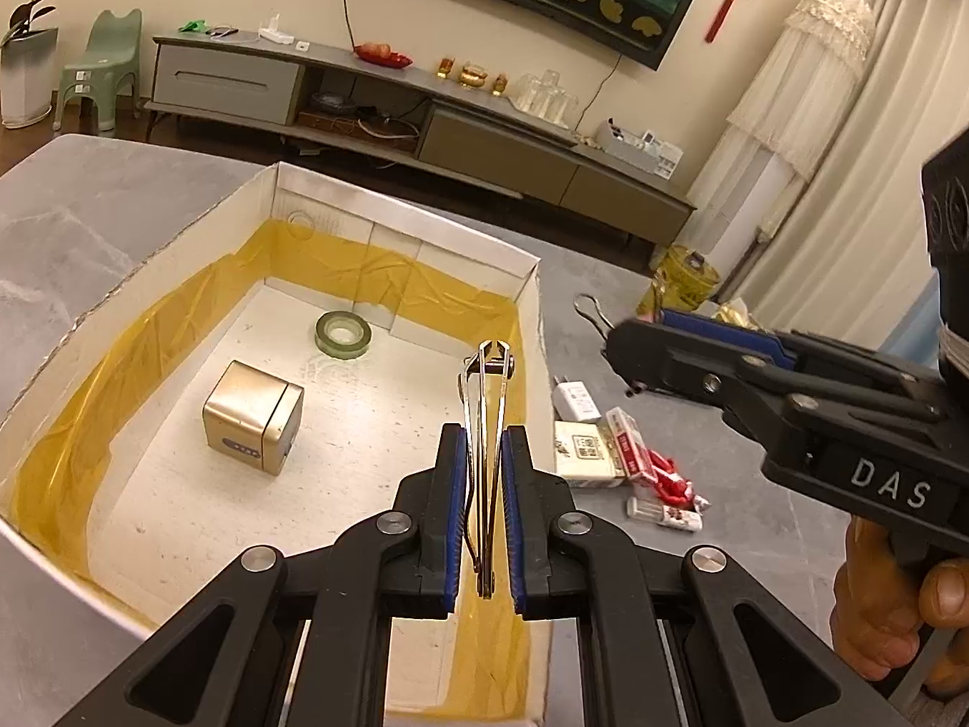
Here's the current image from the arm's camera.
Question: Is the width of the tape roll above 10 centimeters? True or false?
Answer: False.

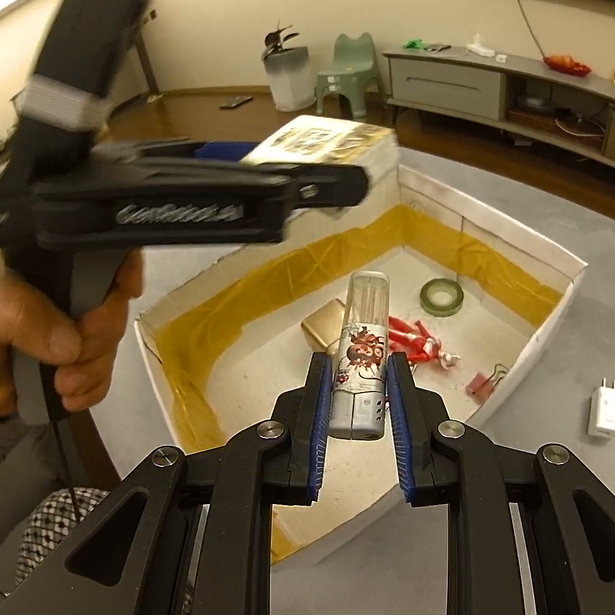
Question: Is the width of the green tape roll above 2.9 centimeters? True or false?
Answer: True.

